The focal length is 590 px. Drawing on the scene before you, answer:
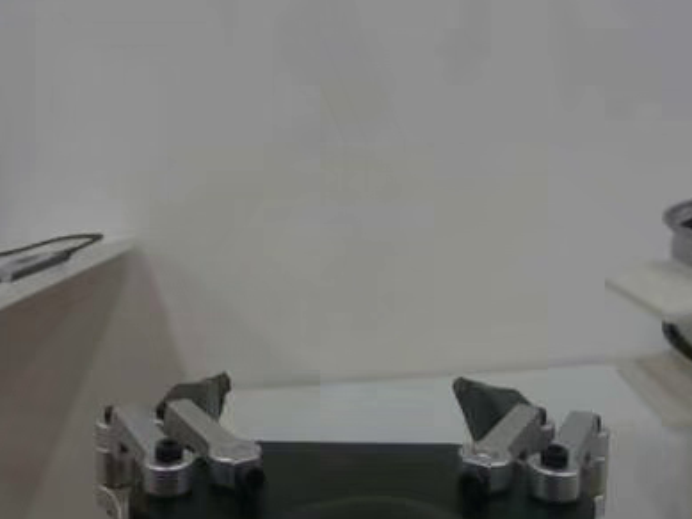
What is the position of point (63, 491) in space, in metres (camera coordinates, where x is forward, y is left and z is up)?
(0.780, 0.383, -0.313)

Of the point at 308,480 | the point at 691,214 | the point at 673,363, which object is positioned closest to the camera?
the point at 308,480

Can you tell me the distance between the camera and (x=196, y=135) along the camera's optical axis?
2.226 feet

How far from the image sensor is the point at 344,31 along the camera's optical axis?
64.7 cm

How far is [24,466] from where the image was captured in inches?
30.56

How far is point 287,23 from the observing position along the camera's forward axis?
25.56 inches

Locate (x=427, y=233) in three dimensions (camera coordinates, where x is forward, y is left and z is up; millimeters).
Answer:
(683, -94, 30)

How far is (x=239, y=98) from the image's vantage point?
0.668 metres

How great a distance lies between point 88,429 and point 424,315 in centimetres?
46.4

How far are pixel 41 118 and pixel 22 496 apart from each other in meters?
0.511

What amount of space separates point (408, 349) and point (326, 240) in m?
0.163

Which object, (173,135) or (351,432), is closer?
(351,432)

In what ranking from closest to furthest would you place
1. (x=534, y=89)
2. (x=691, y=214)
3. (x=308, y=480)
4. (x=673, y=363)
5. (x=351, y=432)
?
1. (x=308, y=480)
2. (x=673, y=363)
3. (x=691, y=214)
4. (x=351, y=432)
5. (x=534, y=89)

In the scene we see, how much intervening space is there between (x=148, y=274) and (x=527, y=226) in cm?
45.6

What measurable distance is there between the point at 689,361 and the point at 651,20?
44.4cm

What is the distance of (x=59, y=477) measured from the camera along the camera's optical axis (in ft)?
2.546

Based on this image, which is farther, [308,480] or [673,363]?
[673,363]

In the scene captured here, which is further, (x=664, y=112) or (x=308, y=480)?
(x=664, y=112)

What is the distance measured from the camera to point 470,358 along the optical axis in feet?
2.313

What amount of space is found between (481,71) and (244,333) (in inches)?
16.21

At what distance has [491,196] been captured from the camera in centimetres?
67.1

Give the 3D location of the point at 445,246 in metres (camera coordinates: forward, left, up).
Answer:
(0.684, -0.115, 0.016)

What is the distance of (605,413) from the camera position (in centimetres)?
58.1
